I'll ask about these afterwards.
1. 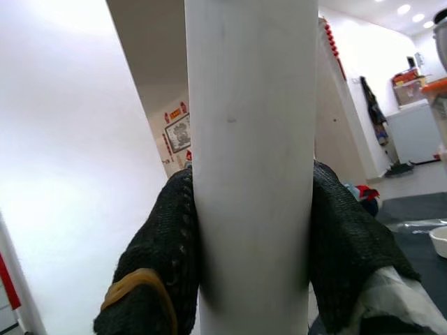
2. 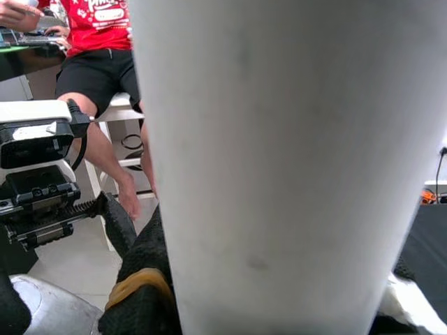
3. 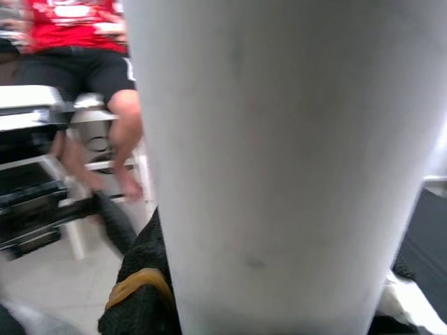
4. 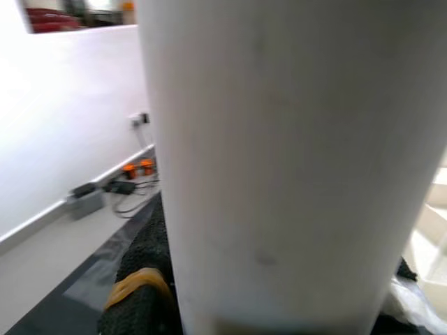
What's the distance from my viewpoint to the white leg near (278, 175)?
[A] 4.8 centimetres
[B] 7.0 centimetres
A
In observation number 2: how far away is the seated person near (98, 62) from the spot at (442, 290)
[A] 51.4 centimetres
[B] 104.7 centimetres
B
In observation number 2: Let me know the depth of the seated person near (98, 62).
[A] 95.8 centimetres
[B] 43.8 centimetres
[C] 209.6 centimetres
A
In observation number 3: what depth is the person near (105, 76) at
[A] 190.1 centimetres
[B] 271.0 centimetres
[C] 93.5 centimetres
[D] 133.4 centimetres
C
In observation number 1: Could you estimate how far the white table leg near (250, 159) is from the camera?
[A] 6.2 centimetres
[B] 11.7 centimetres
A
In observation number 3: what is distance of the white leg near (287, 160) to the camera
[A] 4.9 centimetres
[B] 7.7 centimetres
A
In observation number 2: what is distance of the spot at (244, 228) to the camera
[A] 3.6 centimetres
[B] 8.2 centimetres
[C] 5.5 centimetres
C
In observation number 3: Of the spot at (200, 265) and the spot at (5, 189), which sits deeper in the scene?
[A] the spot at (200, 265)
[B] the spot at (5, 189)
B
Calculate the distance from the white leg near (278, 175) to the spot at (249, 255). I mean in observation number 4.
1.8 centimetres
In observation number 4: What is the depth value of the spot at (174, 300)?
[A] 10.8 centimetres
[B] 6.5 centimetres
B
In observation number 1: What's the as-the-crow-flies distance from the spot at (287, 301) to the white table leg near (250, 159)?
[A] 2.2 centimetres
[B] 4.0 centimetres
B
